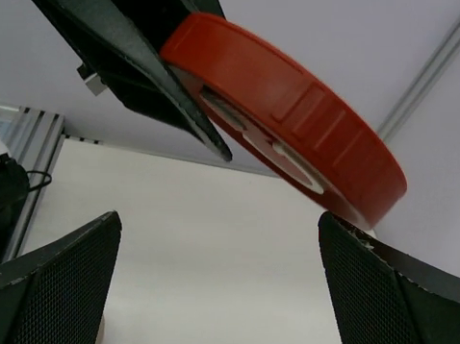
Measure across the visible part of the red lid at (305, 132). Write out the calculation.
Physical span ≈ 9.9 cm
Endpoints: (177, 28), (393, 203)
Span in pixels = √((393 - 177)² + (203 - 28)²) = 278 px
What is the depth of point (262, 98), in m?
0.11
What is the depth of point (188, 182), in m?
0.80
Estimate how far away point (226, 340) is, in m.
0.58
